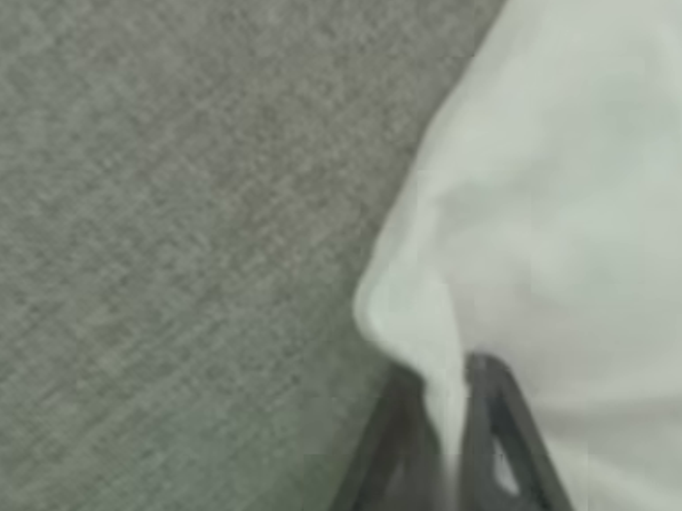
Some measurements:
How far does pixel (499,462) lie from the point of view of this shot (cm)? 8.9
How far does pixel (134,178) sit from pixel (602,217) (cm)? 5.1
Can you estimate how far pixel (253,401) is from pixel (208,371) (cm)? 0.6
Let me know the depth of pixel (134,178). In cm, please. 9.6
How much distance separates the camera from pixel (602,217) (cm)? 9.3
Estimate, in the real 3D scene, the distance from pixel (586,146) to pixel (570,320). In cm, please. 1.9
